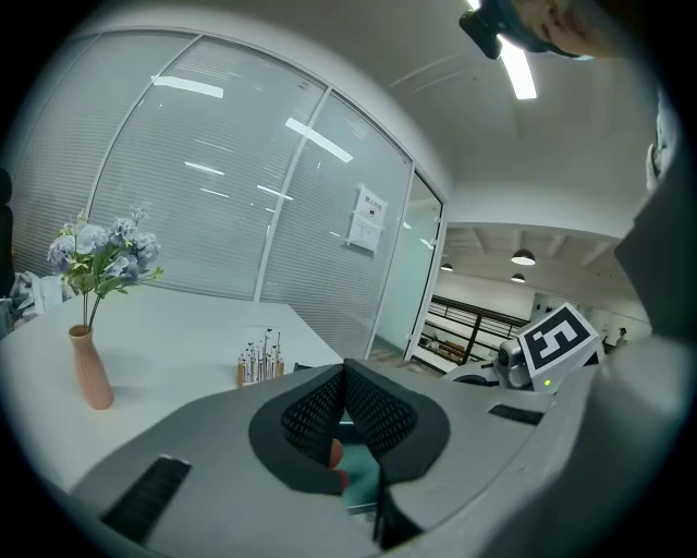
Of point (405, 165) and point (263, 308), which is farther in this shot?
point (405, 165)

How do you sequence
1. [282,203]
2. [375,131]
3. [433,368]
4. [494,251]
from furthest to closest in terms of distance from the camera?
[494,251] > [433,368] > [375,131] > [282,203]

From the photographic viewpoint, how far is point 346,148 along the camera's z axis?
41.29 inches

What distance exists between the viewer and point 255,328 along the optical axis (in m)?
0.322

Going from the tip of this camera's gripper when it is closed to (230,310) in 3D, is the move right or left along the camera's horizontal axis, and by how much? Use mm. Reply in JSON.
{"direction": "left", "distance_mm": 551}

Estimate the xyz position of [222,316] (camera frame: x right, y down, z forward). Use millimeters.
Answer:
(-512, 154, 565)

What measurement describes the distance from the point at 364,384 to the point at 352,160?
1.398 m

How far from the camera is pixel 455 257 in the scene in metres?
5.173

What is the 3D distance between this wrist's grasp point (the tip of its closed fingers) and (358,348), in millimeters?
1529

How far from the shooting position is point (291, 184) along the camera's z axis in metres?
0.887

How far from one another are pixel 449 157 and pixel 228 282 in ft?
10.627

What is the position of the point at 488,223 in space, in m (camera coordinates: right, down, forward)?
(1.880, -0.740, 1.767)

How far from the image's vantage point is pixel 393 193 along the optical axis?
4.653 feet

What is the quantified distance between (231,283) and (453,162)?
338.4 centimetres

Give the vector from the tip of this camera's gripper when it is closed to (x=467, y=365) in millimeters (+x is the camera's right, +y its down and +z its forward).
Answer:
(136, 52, 51)

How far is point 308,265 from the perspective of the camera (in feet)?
3.474

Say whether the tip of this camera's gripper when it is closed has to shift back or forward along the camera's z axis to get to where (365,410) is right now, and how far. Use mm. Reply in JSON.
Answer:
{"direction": "back", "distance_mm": 37}

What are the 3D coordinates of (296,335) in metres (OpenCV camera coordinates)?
(-0.208, 0.226, 0.623)

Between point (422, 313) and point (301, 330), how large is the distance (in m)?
1.958

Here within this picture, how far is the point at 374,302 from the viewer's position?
1.513 metres

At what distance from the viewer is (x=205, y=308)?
568 mm

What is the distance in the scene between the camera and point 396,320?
1960 millimetres

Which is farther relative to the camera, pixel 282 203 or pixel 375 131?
pixel 375 131

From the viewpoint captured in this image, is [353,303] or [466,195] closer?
[353,303]

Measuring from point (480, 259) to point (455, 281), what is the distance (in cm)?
116.2

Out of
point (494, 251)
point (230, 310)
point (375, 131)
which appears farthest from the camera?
point (494, 251)

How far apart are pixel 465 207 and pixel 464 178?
1.884 feet
